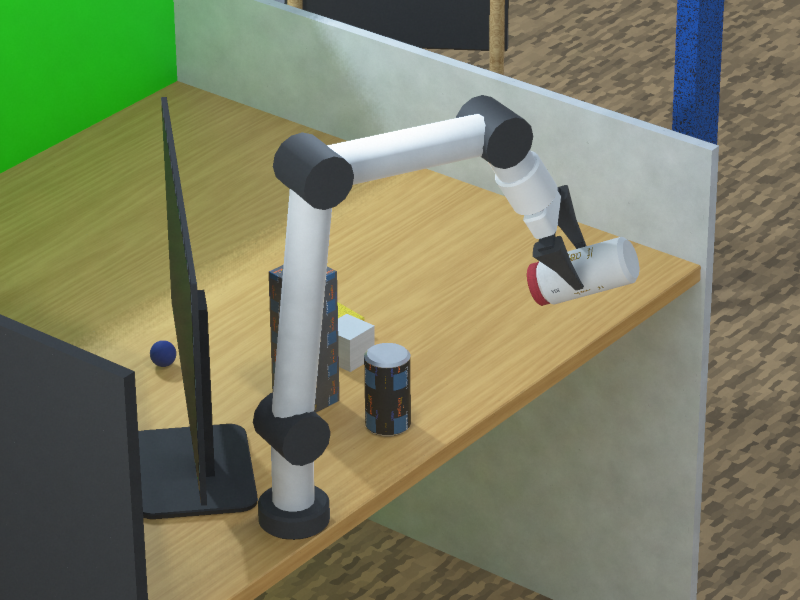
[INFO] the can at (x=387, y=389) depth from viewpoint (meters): 4.4
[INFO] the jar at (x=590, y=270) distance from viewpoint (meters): 4.3
